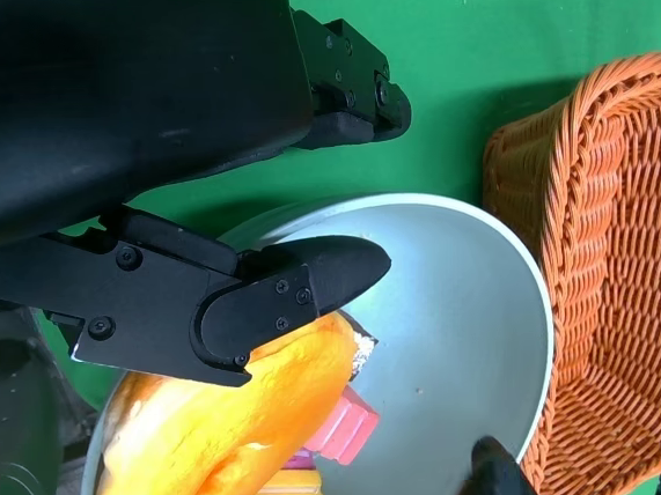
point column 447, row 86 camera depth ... 0.231m
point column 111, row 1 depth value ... 0.067m
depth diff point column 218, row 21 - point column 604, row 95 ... -0.091m
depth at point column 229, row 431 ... 0.128m
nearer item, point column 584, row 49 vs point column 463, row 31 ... point column 463, row 31
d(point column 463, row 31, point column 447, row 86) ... 0.026m
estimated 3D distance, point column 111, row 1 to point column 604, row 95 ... 0.169m
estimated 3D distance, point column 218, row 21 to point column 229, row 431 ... 0.104m
